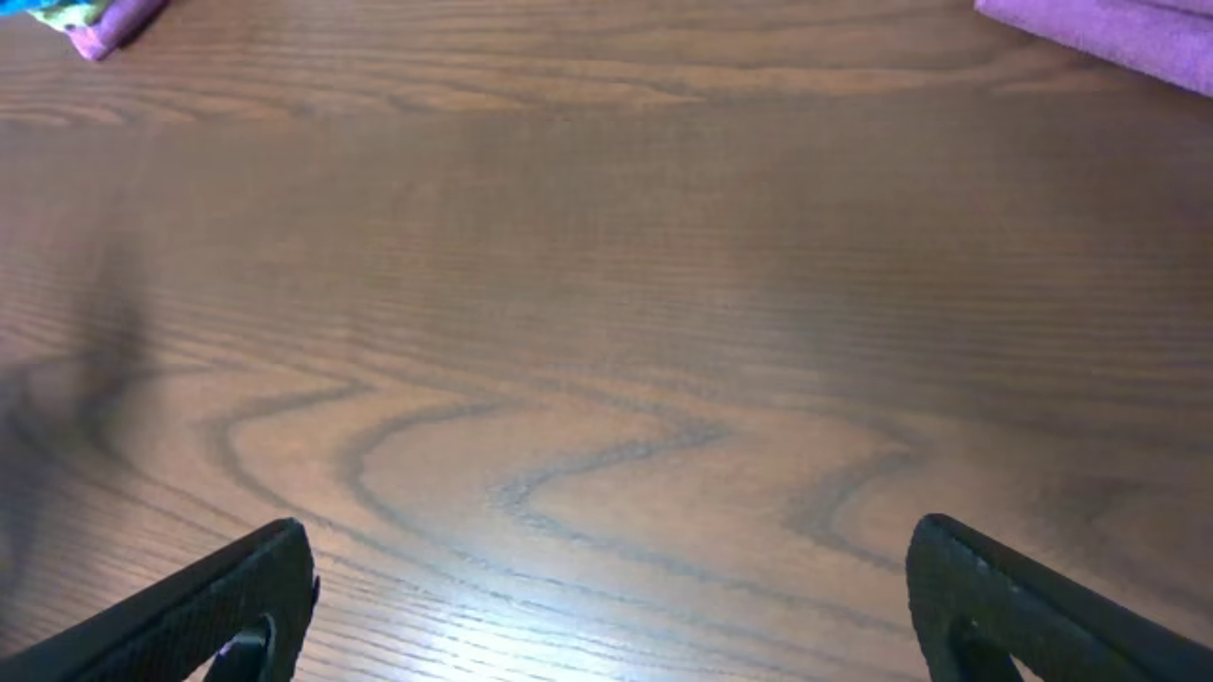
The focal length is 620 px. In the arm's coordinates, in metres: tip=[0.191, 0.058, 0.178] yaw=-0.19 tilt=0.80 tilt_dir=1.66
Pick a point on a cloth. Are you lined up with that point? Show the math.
Cloth: at (1147, 36)
Spot straight below the gripper: (719, 554)
Error right in the image ~ 0.197 m
Error up in the image ~ 0.212 m
Image right, in the arm's axes = (cos(yaw), sin(yaw)) = (cos(-0.19), sin(-0.19)) = (0.982, -0.189)
Image up, in the arm's axes = (-sin(yaw), cos(yaw)) = (0.189, 0.982)
Move = error right * image right + error up * image up = 0.197 * (0.982, -0.189) + 0.212 * (0.189, 0.982) = (0.234, 0.171) m
Target = tip + move = (0.191, 0.058) + (0.234, 0.171) = (0.425, 0.229) m
Length of the move = sqrt(0.234**2 + 0.171**2) = 0.290 m
Lined up (within 0.02 m)? 0.290 >= 0.02, so no
